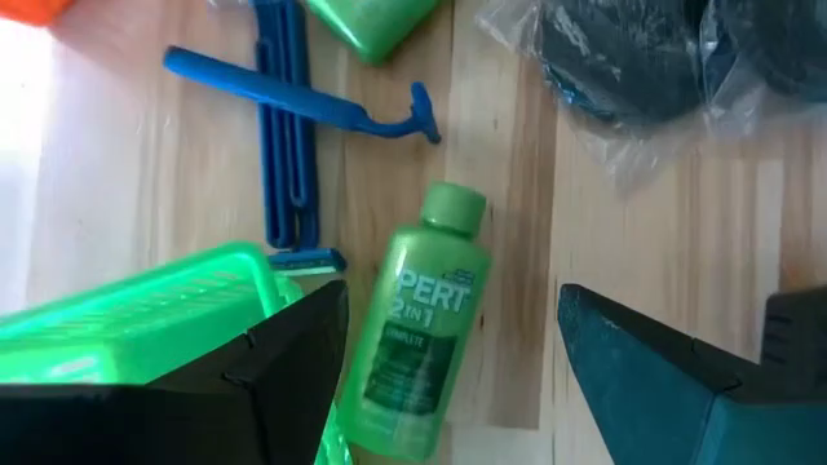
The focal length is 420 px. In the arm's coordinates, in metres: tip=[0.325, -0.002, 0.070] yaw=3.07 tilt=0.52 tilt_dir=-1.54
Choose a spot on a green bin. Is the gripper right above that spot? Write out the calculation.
Green bin: pixel (142, 317)
Going straight down, the gripper lands at: (453, 309)
Error right in the picture ≈ -0.114 m
Error up in the picture ≈ -0.002 m
Picture right, in the arm's axes = (cos(yaw), sin(yaw)) = (cos(3.07), sin(3.07)) = (-0.997, 0.072)
Picture up, in the arm's axes = (-sin(yaw), cos(yaw)) = (-0.072, -0.997)
Move = error right × picture right + error up × picture up = -0.114 × (-0.997, 0.072) + (-0.002) × (-0.072, -0.997) = (0.114, -0.006) m
Target = tip + move = (0.325, -0.002) + (0.114, -0.006) = (0.439, -0.008) m
Distance to move = √(0.114² + (-0.006)²) = 0.114 m
Lined up (within 0.02 m)? 0.114 ≥ 0.02, so no
